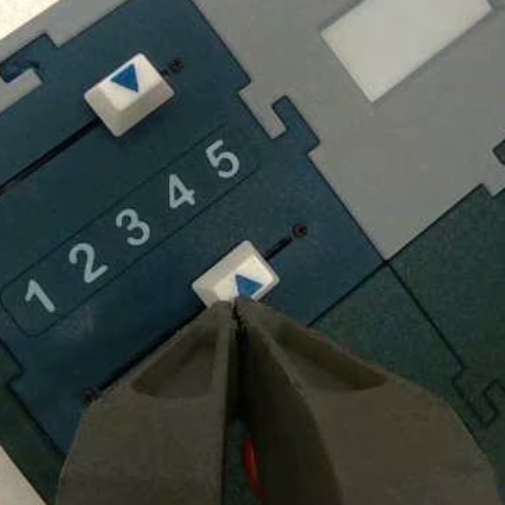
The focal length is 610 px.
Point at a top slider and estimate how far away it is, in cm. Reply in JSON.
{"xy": [129, 95], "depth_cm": 14.6}
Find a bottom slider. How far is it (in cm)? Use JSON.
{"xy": [238, 276], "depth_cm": 15.6}
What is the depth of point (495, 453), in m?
0.169
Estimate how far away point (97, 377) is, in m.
0.156
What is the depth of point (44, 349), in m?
0.154
